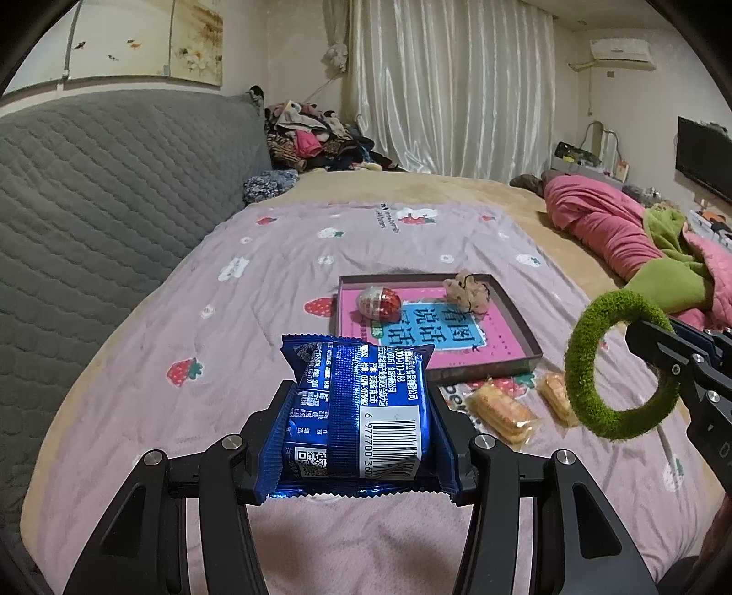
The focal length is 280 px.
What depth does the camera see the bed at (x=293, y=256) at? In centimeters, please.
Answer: 62.7 cm.
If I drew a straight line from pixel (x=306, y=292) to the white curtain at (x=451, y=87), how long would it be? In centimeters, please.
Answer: 263.2 cm.
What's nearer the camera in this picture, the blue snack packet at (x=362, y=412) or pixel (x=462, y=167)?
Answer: The blue snack packet at (x=362, y=412).
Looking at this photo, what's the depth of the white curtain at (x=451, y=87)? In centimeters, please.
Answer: 189.2 cm.
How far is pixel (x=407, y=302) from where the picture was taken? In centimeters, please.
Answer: 50.6 cm.
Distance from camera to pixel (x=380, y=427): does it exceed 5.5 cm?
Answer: Yes.
